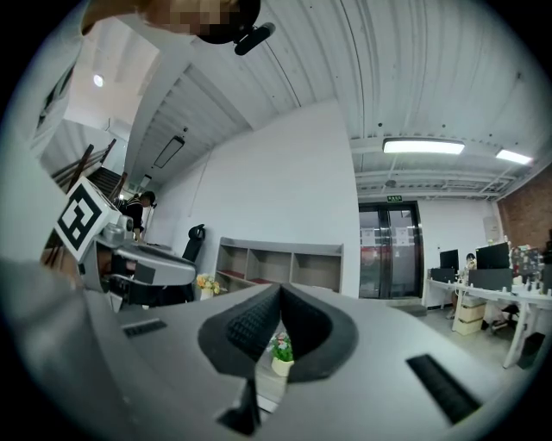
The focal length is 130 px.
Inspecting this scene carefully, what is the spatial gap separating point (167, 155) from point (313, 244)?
8.610 feet

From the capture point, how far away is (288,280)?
77.2cm

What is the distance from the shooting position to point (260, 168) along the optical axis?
46.57 inches

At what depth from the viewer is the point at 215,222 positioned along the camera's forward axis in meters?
1.276

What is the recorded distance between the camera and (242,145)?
1.502 m

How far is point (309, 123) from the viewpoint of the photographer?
1.084m

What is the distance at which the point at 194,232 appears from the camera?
116.7 cm

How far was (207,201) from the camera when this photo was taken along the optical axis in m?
1.486

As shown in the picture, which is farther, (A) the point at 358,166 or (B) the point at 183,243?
(A) the point at 358,166

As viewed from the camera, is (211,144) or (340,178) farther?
(211,144)

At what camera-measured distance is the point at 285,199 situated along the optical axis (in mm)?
950

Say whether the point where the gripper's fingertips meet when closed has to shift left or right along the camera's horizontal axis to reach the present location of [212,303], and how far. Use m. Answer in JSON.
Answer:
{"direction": "left", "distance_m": 0.032}

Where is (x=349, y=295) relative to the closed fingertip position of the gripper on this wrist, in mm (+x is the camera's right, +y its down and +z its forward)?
(381, 347, 482)

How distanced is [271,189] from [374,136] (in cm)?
174.3

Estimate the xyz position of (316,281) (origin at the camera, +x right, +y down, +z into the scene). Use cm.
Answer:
(21.5, 35.2, 69.2)

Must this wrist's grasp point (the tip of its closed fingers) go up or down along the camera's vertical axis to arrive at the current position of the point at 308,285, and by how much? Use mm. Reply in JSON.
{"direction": "down", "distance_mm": 330}

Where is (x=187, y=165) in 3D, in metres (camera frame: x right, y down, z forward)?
(-2.056, -1.218, 2.449)

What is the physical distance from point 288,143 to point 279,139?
0.457 feet

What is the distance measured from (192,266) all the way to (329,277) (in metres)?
0.700

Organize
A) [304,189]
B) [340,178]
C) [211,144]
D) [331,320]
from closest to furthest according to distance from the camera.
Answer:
1. [331,320]
2. [340,178]
3. [304,189]
4. [211,144]

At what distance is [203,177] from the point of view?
5.745ft

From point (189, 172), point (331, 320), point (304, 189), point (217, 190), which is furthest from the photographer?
point (189, 172)

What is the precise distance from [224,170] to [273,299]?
5.607ft

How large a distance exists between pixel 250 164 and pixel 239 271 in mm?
1029

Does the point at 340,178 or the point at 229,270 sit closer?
the point at 340,178

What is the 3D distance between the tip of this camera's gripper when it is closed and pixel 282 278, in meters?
0.760

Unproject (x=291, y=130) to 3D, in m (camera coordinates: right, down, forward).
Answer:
(0.119, -0.907, 1.165)
